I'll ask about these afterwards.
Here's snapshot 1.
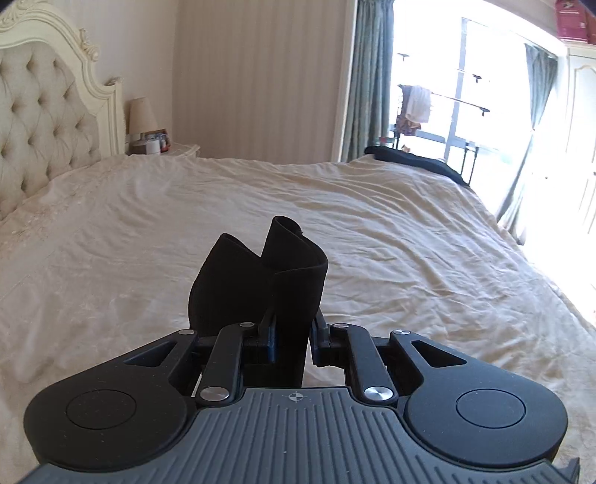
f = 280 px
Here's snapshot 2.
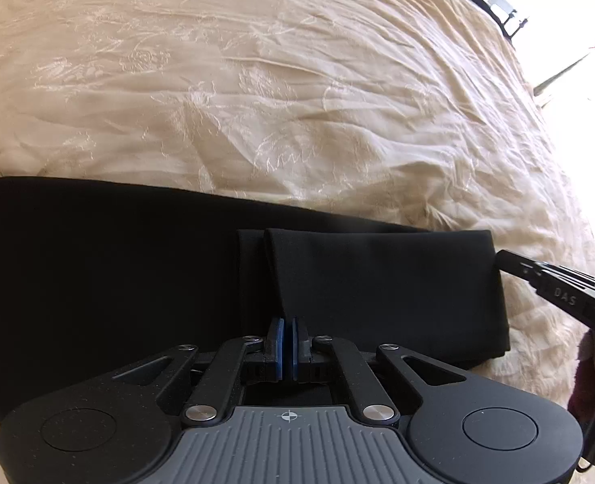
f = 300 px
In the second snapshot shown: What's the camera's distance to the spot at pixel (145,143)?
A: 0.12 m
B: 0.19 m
B
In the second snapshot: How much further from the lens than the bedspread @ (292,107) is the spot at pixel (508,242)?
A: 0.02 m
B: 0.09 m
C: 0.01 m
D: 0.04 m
D
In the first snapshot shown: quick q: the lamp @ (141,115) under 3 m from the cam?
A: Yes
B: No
A
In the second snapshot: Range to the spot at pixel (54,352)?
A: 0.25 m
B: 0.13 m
B
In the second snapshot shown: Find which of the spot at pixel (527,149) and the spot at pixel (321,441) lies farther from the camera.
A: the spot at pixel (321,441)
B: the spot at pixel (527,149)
B
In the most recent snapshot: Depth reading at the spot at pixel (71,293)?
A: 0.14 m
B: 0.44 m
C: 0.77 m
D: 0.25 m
A
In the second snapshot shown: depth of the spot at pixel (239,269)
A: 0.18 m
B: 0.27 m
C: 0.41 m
A
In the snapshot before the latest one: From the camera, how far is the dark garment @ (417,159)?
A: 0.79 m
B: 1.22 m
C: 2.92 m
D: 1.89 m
B
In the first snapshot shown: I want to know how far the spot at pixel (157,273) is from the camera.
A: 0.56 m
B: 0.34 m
A
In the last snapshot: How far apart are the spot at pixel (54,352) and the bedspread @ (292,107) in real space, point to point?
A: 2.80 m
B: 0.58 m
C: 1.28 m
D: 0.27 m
D
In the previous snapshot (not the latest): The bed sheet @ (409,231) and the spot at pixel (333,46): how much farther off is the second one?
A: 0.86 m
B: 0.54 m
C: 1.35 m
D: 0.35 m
A
